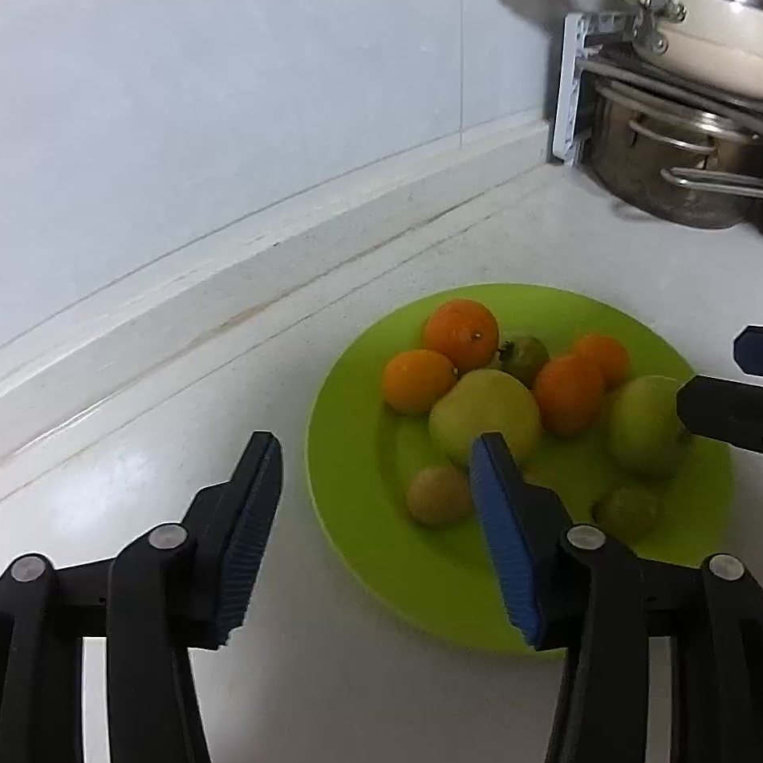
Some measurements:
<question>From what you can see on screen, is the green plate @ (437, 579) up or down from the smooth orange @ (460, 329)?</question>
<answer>Down.</answer>
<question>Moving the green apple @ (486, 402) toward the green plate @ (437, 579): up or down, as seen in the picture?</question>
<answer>Down.</answer>
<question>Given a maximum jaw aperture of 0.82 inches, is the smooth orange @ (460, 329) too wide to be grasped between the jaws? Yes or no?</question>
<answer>Yes.</answer>
